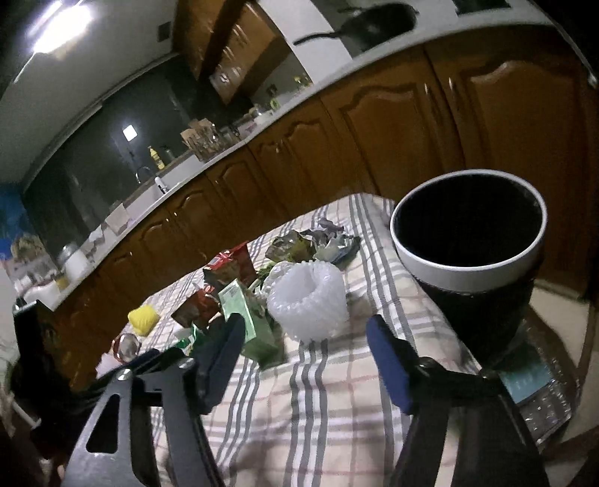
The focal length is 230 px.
Input: What's the depth of the point at (267, 334) in this frame?
(A) 68 centimeters
(B) 23 centimeters
(C) 40 centimeters
(D) 116 centimeters
Output: B
Input: At what distance from the camera does the black bin seen at (468, 240) appear?
(A) 42 centimeters
(B) 30 centimeters
Output: B
Input: i need the depth for the point at (288, 394)
(A) 8 centimeters
(B) 18 centimeters
Output: B
Input: how far away is the point at (395, 146) from the camera in this shot
(A) 16 centimeters
(B) 62 centimeters
(C) 32 centimeters
Output: B
Input: Estimate the distance from the camera to the point at (257, 284).
(A) 61 centimeters
(B) 31 centimeters
Output: B
Input: Depth reading at the point at (478, 264)?
(A) 21 centimeters
(B) 15 centimeters
(C) 43 centimeters
(D) 30 centimeters
Output: D
Input: The point at (146, 171) farther than the point at (368, 103) by?
(A) 57 centimeters
(B) 96 centimeters
Output: B
